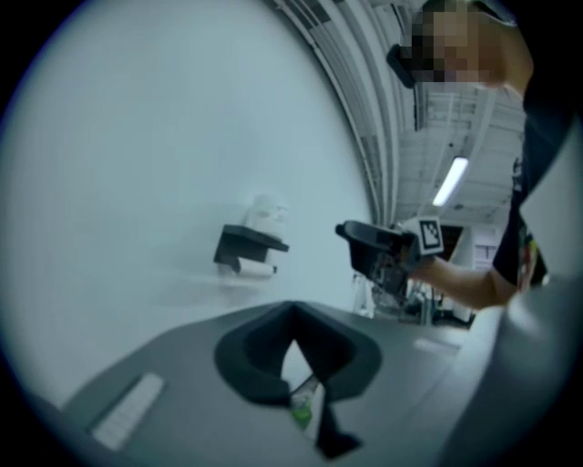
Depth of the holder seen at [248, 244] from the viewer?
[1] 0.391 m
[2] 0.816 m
[1]
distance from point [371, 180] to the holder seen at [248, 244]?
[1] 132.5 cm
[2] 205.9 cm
[2]
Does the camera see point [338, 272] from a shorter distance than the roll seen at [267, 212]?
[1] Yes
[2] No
[2]
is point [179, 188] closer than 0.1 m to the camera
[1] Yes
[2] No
[2]
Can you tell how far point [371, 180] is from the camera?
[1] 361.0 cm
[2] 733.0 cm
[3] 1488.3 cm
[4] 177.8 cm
[4]
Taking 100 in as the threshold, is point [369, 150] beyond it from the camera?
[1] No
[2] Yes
[1]
